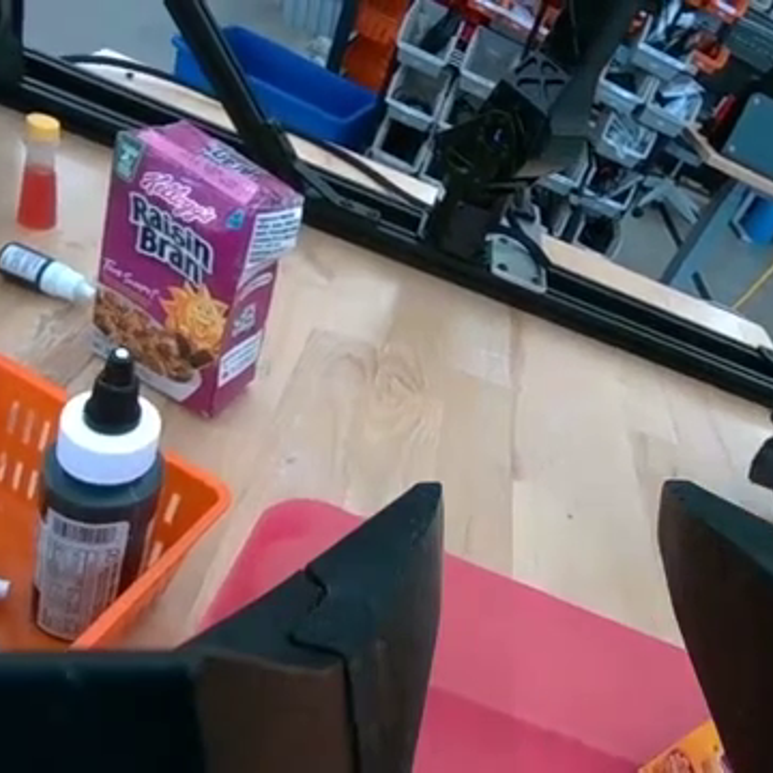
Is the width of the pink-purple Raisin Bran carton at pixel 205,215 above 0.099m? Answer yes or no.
no
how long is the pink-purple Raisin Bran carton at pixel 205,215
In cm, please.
12.2
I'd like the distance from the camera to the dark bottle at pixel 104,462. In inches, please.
7.8
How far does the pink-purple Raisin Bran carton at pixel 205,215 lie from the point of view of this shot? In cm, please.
28.9
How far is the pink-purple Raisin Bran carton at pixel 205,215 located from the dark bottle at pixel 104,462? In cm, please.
13.0
